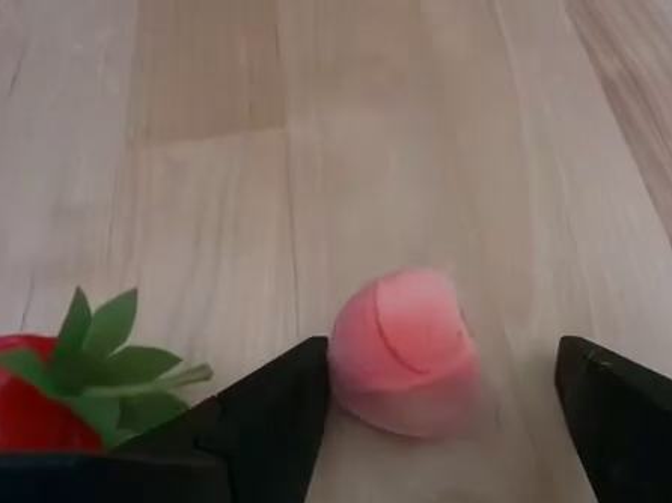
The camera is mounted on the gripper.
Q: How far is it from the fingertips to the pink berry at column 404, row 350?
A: The pink berry at column 404, row 350 lies roughly 29 millimetres from the fingertips.
